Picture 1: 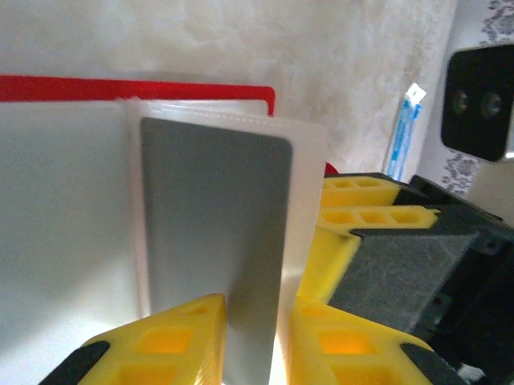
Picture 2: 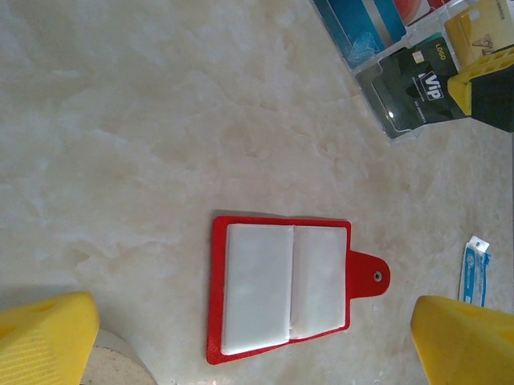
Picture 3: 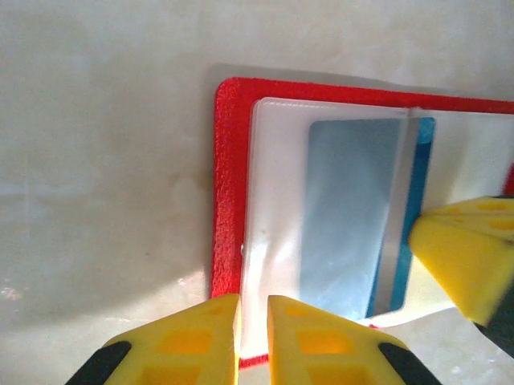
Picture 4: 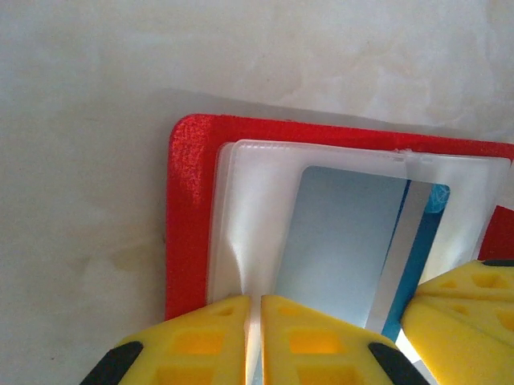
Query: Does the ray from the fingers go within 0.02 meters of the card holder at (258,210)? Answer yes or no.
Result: no
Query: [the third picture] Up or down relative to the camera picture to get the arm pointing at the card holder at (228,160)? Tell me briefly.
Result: I'd say up.
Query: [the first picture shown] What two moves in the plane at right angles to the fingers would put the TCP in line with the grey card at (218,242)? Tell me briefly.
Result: Move the gripper 0.010 meters left and 0.023 meters up.
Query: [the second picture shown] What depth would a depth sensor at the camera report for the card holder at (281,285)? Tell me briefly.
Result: Depth: 0.255 meters.
